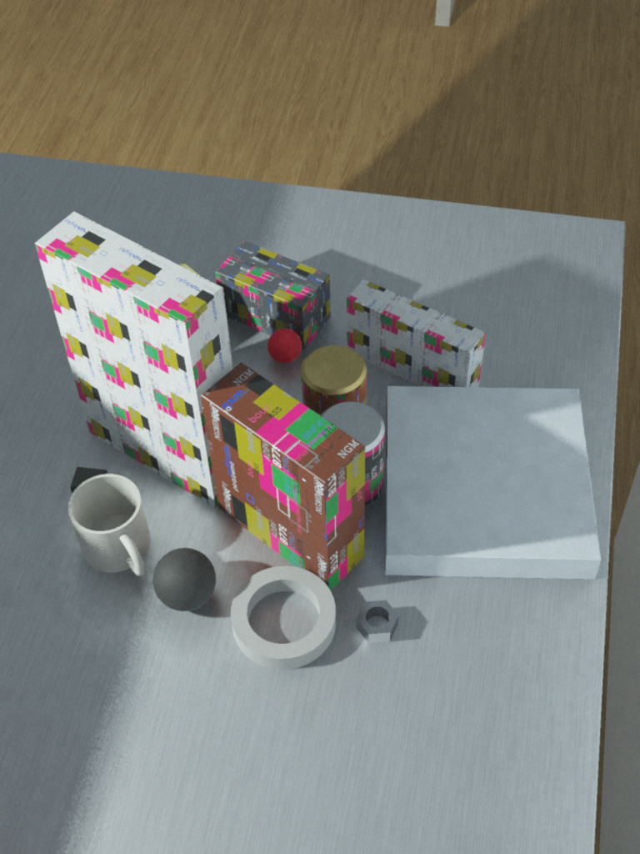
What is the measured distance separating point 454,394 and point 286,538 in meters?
0.280

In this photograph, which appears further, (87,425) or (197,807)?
(87,425)

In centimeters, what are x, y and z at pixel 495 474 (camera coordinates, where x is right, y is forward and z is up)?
(19.5, 129.9, -5.2)

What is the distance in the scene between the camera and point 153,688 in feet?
3.913

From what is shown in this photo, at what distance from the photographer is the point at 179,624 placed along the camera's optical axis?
1238 millimetres

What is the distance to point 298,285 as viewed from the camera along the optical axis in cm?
143.8

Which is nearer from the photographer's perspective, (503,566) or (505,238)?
(503,566)

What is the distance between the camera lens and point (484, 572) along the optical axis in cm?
125.7

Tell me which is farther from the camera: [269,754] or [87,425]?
[87,425]

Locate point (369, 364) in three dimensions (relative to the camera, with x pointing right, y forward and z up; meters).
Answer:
(0.062, 1.459, 0.079)

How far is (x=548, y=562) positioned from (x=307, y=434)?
0.306 m

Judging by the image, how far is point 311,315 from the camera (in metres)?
1.450

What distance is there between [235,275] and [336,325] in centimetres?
14.7

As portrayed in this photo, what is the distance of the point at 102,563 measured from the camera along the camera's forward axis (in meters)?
1.266

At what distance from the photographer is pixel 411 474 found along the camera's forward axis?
51.27 inches

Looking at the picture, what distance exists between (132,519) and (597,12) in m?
2.647

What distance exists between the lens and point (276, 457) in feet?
3.733

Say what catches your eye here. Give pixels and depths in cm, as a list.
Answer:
- box (274, 292): 143.2 cm
